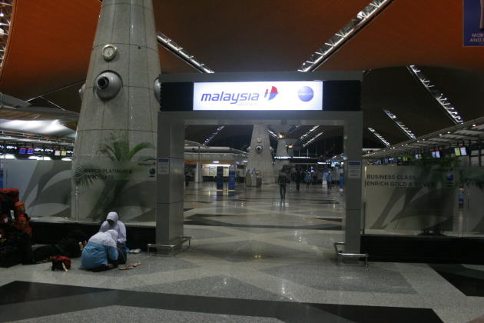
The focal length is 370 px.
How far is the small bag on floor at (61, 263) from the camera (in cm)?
627.3
